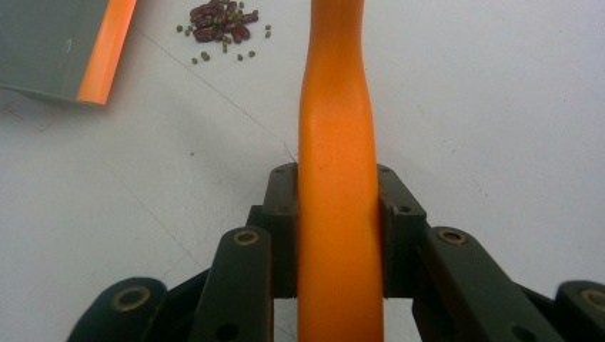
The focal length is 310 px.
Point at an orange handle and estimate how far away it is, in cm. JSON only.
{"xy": [338, 232], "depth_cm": 8.1}
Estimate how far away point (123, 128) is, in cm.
22.1
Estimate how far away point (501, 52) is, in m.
0.245
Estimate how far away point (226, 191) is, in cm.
19.9
